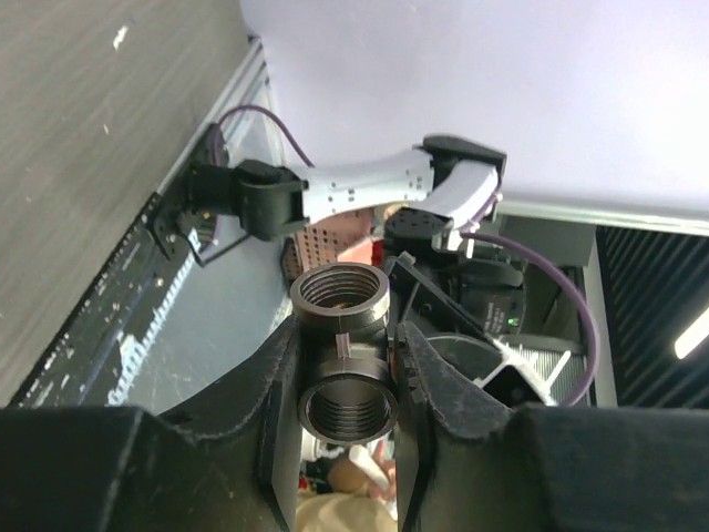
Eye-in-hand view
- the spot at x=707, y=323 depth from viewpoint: 2.816 meters.
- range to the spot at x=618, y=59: 0.679 meters.
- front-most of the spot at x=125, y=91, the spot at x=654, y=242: The spot at x=125, y=91.
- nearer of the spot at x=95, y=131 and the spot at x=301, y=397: The spot at x=301, y=397.
